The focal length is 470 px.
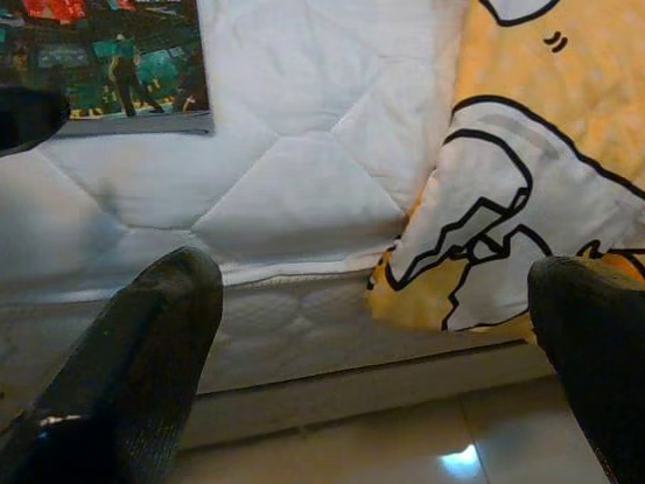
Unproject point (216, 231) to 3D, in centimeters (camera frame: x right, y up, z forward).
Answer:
(-7.1, 0.7, 32.2)

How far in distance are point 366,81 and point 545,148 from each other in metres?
0.142

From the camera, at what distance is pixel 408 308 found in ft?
1.238

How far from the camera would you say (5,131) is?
184 millimetres

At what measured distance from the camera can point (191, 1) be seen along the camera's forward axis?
353mm

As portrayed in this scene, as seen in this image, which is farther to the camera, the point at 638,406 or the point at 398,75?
the point at 398,75

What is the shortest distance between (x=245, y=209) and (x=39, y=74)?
15.6 centimetres

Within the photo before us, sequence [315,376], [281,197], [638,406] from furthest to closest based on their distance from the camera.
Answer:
[315,376], [281,197], [638,406]

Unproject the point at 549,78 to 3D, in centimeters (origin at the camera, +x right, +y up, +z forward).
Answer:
(17.4, 12.5, 35.1)

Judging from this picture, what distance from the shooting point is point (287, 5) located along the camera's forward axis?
14.74 inches

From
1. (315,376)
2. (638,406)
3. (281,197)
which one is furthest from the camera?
(315,376)

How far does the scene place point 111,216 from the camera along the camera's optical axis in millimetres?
301

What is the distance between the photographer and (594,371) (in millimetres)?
78

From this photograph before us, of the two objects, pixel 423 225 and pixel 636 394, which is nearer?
pixel 636 394

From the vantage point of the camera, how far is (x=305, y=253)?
350 millimetres

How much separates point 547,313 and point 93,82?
312 millimetres

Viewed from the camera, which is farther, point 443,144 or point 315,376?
point 315,376

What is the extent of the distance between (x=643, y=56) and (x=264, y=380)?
0.465 metres

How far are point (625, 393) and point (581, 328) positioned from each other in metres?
0.014

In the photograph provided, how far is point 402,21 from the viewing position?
0.382 meters

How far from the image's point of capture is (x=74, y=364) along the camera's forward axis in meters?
0.063

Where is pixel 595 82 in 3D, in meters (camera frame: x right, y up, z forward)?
(0.214, 0.125, 0.358)

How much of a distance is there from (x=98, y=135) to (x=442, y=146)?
22.9 centimetres
